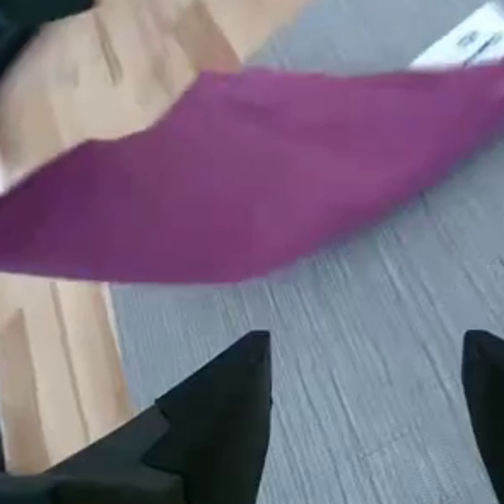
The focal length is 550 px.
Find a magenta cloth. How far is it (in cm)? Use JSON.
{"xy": [279, 159], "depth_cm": 29.6}
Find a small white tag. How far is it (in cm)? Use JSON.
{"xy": [484, 38], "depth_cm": 27.0}
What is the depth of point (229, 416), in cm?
7.1
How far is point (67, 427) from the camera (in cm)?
36.9
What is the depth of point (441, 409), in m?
0.233
